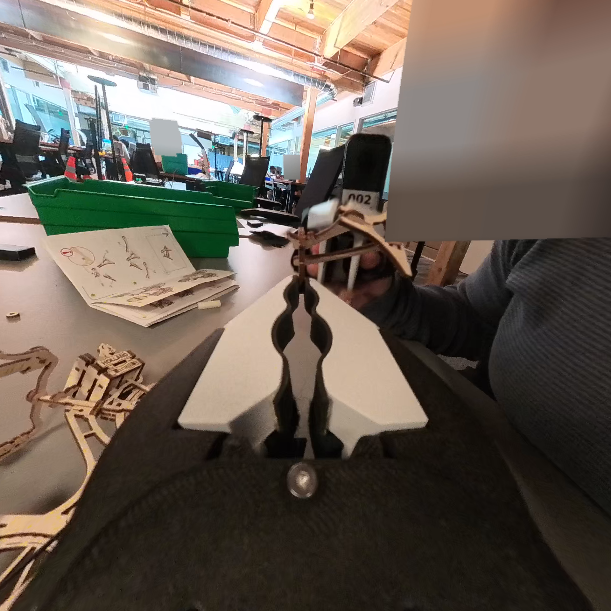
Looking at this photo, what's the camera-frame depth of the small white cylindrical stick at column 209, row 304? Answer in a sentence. From the viewpoint of this photo, the small white cylindrical stick at column 209, row 304 is 12.8 inches away.
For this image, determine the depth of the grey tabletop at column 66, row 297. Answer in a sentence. The distance between the lens and the grey tabletop at column 66, row 297 is 11.9 inches.
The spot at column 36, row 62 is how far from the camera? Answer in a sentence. Seen from the camera, the spot at column 36, row 62 lies at a depth of 185.3 inches.
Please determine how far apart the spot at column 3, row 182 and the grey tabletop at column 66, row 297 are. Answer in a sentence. Measured in 3D, the distance from the spot at column 3, row 182 to the grey tabletop at column 66, row 297 is 198.8 inches.
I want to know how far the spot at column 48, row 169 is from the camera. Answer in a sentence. The distance between the lens and the spot at column 48, row 169 is 148.5 inches.
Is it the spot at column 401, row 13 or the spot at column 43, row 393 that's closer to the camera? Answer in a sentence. From the camera's viewpoint, the closer of the spot at column 401, row 13 and the spot at column 43, row 393 is the spot at column 43, row 393.
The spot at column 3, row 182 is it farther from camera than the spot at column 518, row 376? yes
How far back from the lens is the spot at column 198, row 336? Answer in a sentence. The spot at column 198, row 336 has a depth from the camera of 10.8 inches.
